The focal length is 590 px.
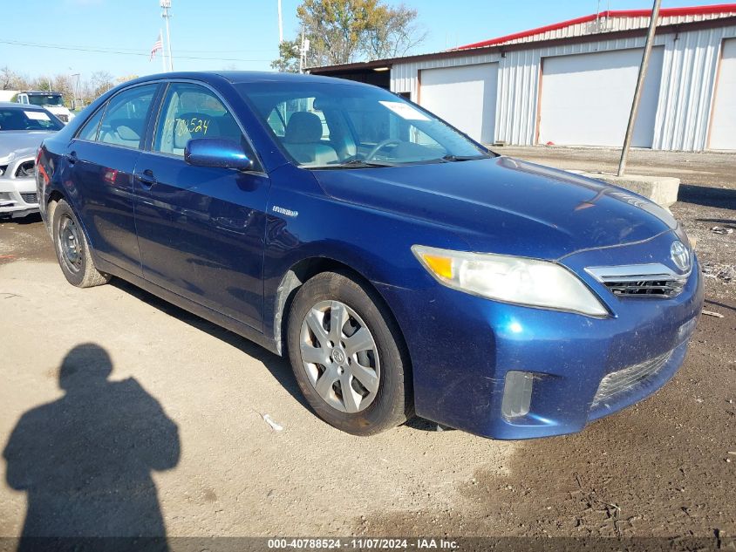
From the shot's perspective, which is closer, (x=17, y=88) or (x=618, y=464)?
(x=618, y=464)

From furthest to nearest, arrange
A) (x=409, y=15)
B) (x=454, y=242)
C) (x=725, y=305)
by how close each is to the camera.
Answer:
(x=409, y=15), (x=725, y=305), (x=454, y=242)

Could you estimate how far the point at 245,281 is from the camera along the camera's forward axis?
3101mm

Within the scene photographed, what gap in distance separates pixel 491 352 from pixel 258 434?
1305 mm

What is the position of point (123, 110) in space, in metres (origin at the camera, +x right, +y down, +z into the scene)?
(-1.78, -1.21, 4.31)

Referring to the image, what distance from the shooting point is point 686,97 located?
65.8ft

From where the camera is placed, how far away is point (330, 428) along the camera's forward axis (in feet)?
9.60

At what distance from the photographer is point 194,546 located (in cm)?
215

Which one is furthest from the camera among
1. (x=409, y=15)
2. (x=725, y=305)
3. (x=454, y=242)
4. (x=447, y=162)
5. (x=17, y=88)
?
(x=17, y=88)

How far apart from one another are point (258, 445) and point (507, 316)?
1368mm

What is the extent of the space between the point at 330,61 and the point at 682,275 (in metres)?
48.0

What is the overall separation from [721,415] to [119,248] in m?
3.83

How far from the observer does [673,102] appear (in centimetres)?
2040

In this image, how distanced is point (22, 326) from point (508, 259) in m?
3.62

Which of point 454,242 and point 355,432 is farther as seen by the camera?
point 355,432

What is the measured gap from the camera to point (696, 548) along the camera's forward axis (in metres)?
2.12

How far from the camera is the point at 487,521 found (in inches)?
89.8

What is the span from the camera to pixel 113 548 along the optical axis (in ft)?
7.01

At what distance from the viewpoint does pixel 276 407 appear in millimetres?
3127

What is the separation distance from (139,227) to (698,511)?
339cm

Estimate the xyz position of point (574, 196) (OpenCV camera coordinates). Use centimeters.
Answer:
(99, -38, 283)

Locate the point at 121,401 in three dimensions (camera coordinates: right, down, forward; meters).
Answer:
(-1.32, 0.67, 3.17)
